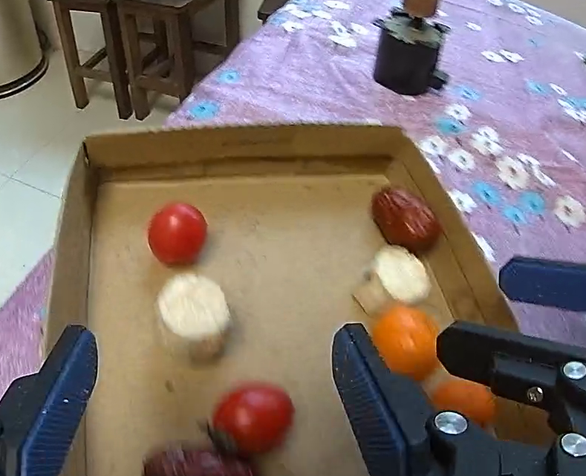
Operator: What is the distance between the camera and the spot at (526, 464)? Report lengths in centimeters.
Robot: 7.2
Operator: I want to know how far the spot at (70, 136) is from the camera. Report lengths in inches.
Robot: 56.3
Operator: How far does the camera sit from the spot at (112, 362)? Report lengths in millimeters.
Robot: 190
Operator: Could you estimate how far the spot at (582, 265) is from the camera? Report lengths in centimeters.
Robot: 14.8
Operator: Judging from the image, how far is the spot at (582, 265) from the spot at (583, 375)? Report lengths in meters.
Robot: 0.068
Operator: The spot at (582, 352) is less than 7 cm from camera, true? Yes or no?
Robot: no
